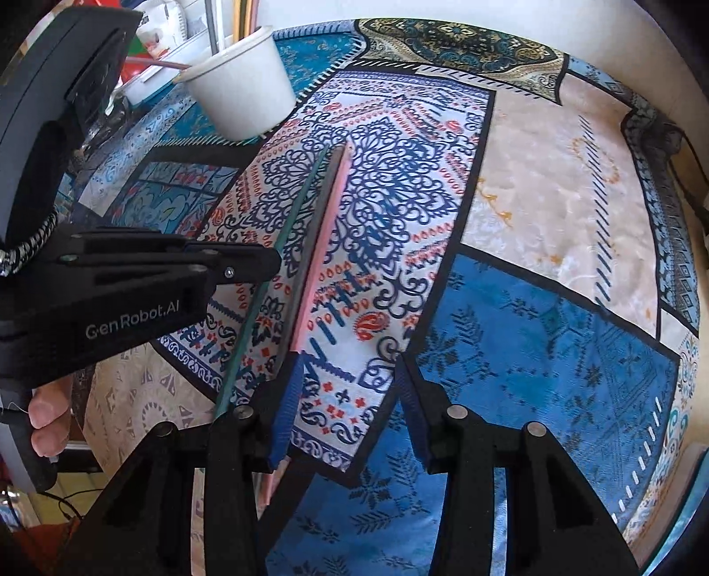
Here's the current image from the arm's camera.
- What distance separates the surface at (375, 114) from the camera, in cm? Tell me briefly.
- The range from the camera to the surface at (375, 114) is 19.2 centimetres.
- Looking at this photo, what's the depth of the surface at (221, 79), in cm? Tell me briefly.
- The estimated depth of the surface at (221, 79) from the camera is 14.9 centimetres.
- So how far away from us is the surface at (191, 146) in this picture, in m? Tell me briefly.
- Seen from the camera, the surface at (191, 146) lies at a depth of 0.243 metres.
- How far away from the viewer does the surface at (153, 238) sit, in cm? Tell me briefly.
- The z-distance from the camera to the surface at (153, 238) is 11.0 centimetres.
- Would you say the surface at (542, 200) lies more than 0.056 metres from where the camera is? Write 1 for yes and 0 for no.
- 1
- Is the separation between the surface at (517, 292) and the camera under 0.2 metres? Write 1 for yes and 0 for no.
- 1
